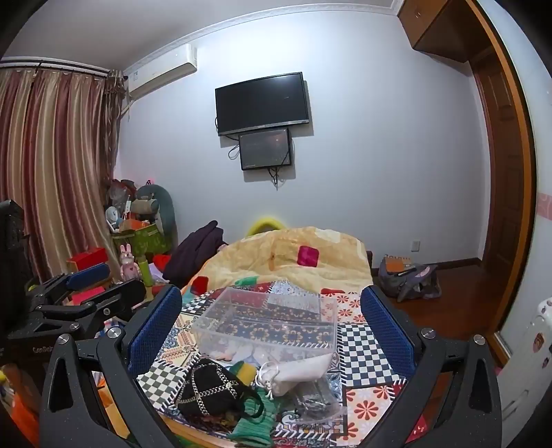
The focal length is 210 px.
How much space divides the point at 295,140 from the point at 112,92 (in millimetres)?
2074

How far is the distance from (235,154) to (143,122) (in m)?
1.178

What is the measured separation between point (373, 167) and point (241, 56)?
1462 mm

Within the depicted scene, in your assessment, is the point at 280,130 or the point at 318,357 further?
the point at 280,130

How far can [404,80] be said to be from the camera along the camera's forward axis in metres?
1.156

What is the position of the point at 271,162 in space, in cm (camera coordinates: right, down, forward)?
(1.2, -49.3, 153.3)

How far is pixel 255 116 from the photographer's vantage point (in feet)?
4.776

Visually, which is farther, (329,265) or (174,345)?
(329,265)

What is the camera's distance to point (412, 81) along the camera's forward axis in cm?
113.7

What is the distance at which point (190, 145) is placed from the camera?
5.602ft

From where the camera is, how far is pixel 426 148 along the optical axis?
127.9cm

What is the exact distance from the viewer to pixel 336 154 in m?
1.483

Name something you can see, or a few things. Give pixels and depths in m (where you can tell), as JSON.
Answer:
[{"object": "white drawstring bag", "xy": [296, 372], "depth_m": 0.236}, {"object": "clear plastic box", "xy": [269, 324]}, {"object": "black chain-trimmed pouch", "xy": [214, 385]}]

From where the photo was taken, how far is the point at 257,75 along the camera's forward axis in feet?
4.667

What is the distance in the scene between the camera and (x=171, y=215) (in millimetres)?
1838

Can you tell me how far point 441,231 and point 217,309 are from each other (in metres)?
1.893

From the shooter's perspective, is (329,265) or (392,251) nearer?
(329,265)

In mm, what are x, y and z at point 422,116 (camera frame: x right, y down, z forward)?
(1223, -901, 1212)
